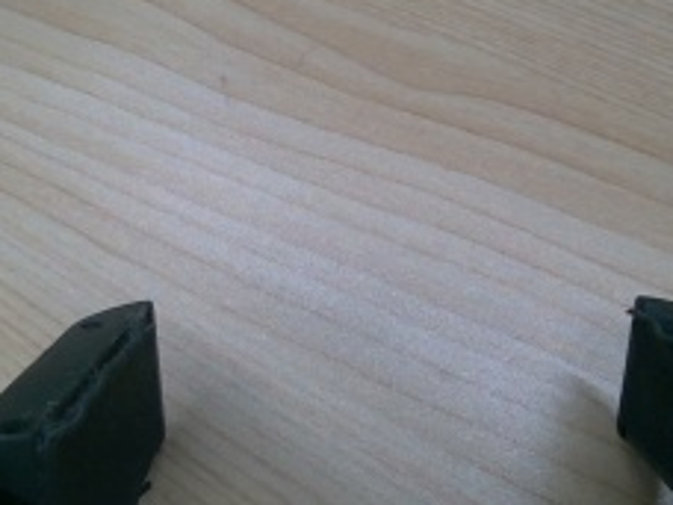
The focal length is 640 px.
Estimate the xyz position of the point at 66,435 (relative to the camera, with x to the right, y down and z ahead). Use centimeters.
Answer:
(-2.6, 1.8, 6.0)

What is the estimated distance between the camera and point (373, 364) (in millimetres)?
108

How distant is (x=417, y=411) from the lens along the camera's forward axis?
0.339 feet

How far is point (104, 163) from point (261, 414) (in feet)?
0.209

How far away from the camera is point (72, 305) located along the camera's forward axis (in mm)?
114

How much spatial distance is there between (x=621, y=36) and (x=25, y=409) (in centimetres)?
14.9

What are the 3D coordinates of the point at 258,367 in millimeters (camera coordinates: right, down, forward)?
(-13, 20, 108)

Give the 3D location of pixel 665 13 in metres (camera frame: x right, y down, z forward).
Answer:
(0.079, -0.057, 0.157)

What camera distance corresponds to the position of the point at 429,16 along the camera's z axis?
0.157m

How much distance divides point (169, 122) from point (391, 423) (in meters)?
0.080

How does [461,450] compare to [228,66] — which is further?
[228,66]

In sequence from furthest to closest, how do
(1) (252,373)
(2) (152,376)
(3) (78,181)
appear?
(3) (78,181)
(1) (252,373)
(2) (152,376)

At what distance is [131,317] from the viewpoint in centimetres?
8.3

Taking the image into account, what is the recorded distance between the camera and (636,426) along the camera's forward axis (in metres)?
0.093

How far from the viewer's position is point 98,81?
146 mm

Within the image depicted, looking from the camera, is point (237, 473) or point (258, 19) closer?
point (237, 473)

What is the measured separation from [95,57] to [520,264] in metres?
0.105

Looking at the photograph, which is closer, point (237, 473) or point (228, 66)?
point (237, 473)

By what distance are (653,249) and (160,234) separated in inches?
3.66

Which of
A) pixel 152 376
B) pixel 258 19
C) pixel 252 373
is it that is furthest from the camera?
pixel 258 19

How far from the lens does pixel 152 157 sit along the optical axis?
133 mm

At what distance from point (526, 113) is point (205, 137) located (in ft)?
0.225

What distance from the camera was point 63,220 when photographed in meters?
0.125
